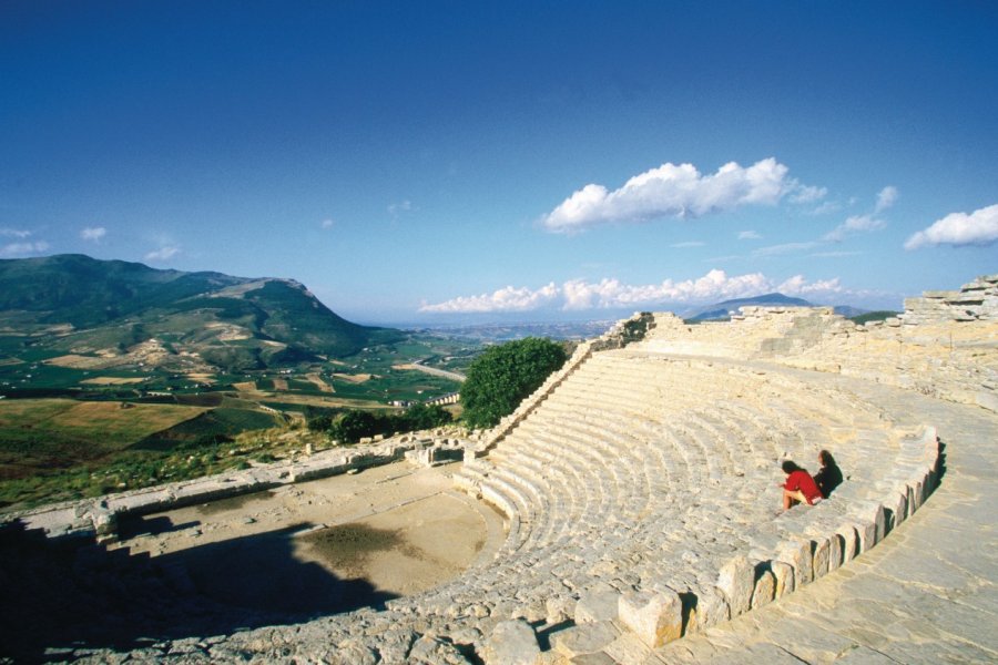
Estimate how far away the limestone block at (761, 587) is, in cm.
422.3
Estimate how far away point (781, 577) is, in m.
4.316
